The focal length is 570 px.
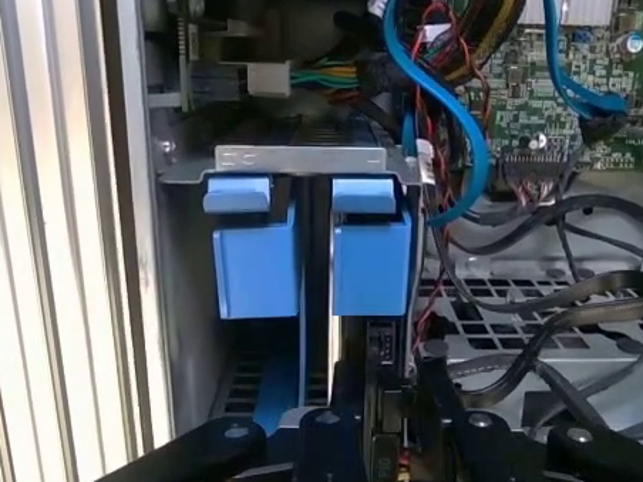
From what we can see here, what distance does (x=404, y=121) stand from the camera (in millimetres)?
232

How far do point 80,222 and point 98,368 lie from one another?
0.088 metres

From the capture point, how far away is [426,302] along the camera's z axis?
0.278 m

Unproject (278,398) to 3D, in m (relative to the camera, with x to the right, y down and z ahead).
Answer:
(-0.018, 0.065, 0.237)

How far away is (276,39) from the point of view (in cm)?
26.4

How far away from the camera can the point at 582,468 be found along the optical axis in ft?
0.306

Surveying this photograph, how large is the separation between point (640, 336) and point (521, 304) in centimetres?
5.3

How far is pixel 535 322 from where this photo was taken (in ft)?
0.852

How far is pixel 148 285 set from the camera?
145 millimetres

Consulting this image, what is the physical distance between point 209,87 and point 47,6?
17.6cm

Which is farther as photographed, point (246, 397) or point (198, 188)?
point (246, 397)

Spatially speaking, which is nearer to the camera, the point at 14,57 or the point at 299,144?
the point at 299,144

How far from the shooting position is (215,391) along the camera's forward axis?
0.231m

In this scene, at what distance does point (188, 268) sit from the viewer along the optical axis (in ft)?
0.578

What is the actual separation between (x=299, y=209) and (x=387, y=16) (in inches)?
2.59

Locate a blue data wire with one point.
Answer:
[468,128]

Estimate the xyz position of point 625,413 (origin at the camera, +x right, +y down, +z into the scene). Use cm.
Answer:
(12.8, 7.2, 23.5)

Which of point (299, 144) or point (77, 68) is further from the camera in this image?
point (77, 68)
